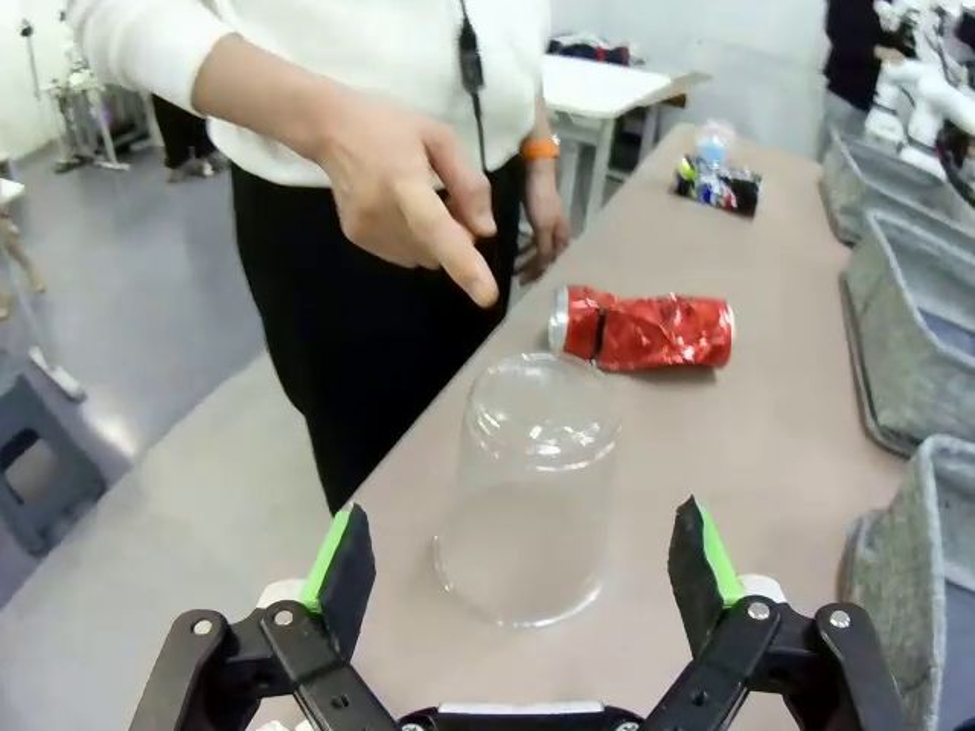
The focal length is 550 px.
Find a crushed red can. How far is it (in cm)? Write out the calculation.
Pixel: (668, 331)
Edges: (548, 324), (732, 340)
Size in the image = √((732 - 548)² + (340 - 324)²) = 185 px
Real size ≈ 12.6 cm
Distance = focal length · real size / size in the image = 550 · 12.6 / 185 = 37.5 cm
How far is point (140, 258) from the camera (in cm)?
226.2
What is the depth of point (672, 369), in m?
0.38
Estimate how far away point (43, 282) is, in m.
2.04
